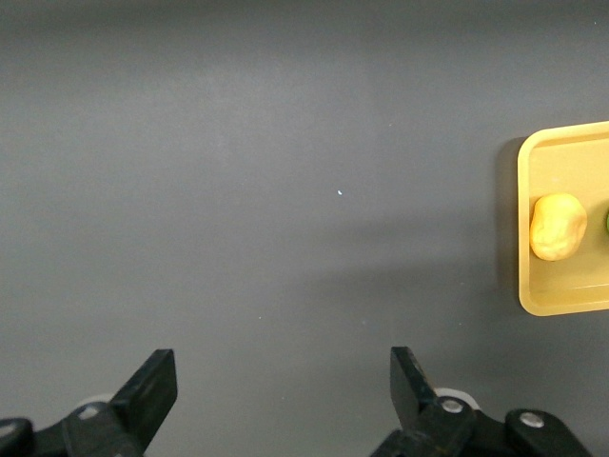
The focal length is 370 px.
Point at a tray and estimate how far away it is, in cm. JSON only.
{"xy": [563, 159], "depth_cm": 50.7}
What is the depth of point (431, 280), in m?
0.546
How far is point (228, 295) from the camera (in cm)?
55.5
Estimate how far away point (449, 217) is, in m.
0.527
